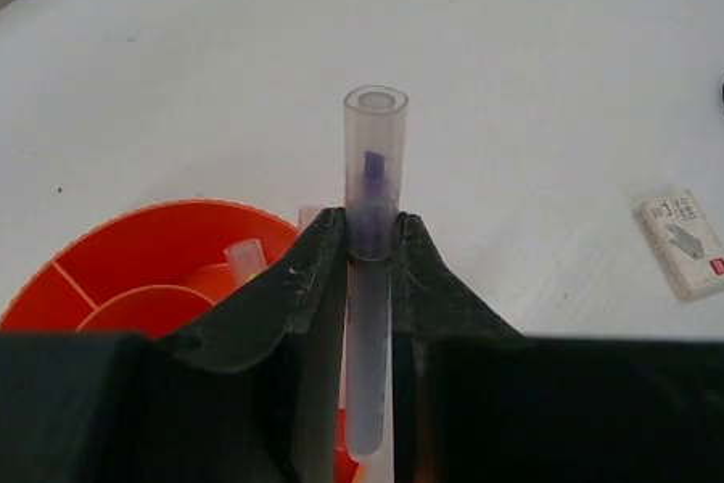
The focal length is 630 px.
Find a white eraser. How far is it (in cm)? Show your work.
Pixel: (699, 269)
Endpoints: (662, 194), (711, 294)
Apparent size = sqrt((711 - 662)^2 + (294 - 194)^2) = 111 px
Physical size ≈ 5.7 cm
Distance from the camera = focal length * physical size / apparent size = 630 * 5.7 / 111 = 32.4 cm
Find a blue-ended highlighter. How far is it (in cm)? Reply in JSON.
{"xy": [374, 108], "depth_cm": 13.5}
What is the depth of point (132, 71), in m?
0.409
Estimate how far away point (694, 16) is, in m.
0.430
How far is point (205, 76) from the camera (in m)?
0.408
